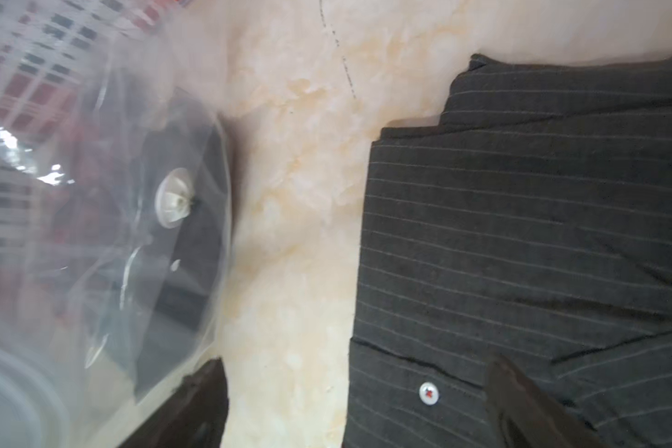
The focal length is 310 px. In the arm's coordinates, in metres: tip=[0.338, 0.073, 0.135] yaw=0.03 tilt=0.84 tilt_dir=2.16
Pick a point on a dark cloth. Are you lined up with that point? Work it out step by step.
Dark cloth: pixel (577, 227)
Where the gripper would land if lowered straight down: (445, 334)
Error right in the image: about 0.072 m
Error up in the image: about 0.056 m
Image right, in the arm's axes = (cos(yaw), sin(yaw)) = (cos(0.03), sin(0.03)) = (1.000, 0.030)
Image up, in the arm's axes = (-sin(yaw), cos(yaw)) = (-0.030, 1.000)
Move = error right * image right + error up * image up = 0.072 * (1.000, 0.030) + 0.056 * (-0.030, 1.000) = (0.070, 0.058) m
Goal = tip + move = (0.338, 0.073) + (0.070, 0.058) = (0.408, 0.131) m
Distance to move = sqrt(0.070^2 + 0.058^2) = 0.091 m
Lined up (within 0.02 m)? 0.091 >= 0.02, so no
